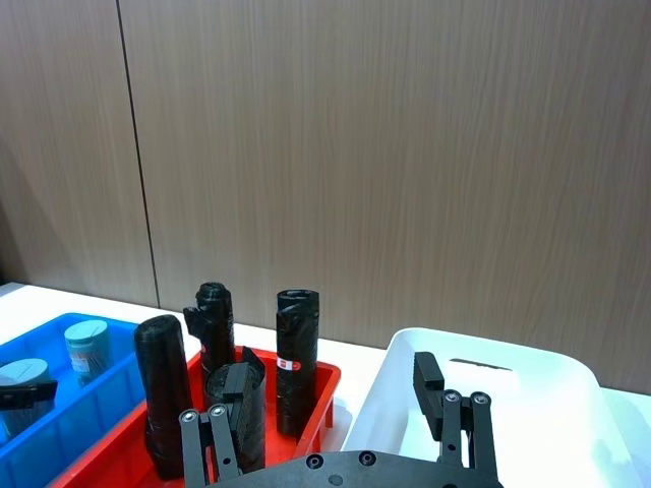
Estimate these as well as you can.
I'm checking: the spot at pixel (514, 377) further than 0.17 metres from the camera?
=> yes
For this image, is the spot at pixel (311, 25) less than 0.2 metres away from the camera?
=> no
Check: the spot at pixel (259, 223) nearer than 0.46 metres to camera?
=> no
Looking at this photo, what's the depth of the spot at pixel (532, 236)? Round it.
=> 0.51 metres
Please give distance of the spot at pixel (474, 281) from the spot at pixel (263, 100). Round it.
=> 0.39 metres
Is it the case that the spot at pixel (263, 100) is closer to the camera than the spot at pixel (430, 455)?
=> no
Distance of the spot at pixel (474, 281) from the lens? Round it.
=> 0.55 metres
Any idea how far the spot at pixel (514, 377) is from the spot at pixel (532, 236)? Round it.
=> 0.19 metres
